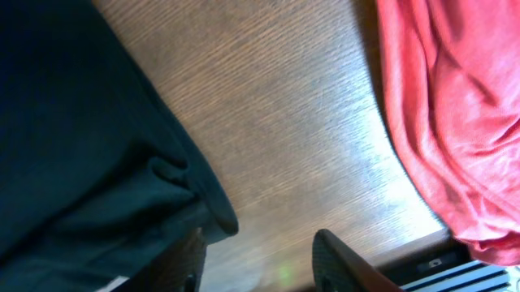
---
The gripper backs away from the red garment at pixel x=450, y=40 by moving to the left.
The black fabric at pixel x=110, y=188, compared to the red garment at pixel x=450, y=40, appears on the left side in the image.
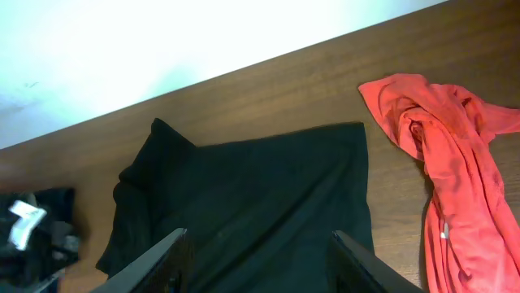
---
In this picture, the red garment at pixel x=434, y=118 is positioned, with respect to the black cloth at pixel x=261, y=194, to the right.
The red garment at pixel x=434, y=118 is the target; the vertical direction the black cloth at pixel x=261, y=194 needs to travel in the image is up.
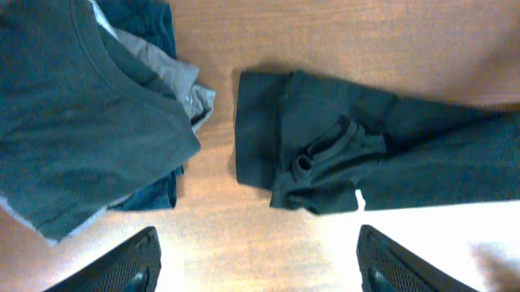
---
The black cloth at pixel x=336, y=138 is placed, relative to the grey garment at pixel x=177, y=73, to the right in this shot.
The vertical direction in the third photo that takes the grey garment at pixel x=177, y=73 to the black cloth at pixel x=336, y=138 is down.
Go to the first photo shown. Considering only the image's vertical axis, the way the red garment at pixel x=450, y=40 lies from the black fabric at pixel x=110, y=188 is up.
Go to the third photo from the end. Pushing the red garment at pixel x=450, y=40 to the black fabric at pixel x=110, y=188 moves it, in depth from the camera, farther
